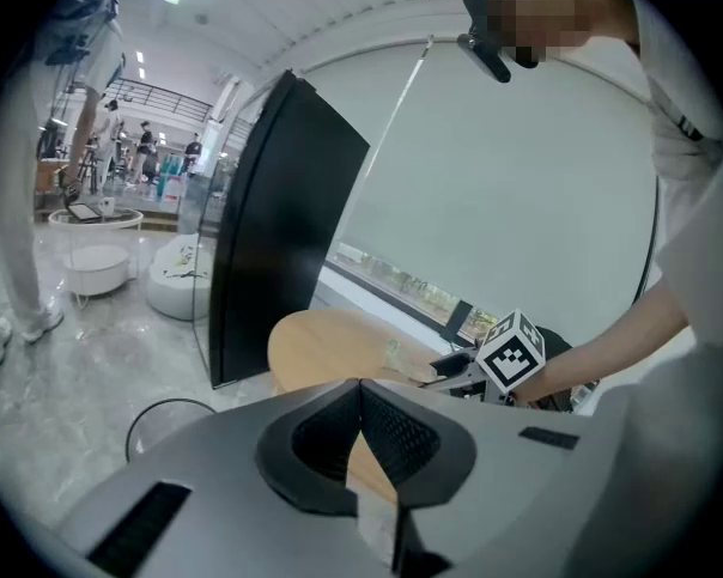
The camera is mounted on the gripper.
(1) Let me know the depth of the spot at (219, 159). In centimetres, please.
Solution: approximately 46.9 cm
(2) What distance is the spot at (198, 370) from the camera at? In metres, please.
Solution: approximately 0.559 m
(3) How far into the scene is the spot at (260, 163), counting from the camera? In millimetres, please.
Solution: approximately 355 mm
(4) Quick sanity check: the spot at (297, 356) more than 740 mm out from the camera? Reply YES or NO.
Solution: NO
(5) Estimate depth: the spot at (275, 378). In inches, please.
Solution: approximately 10.8 in
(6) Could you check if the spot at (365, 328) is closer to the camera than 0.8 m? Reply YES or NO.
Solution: YES
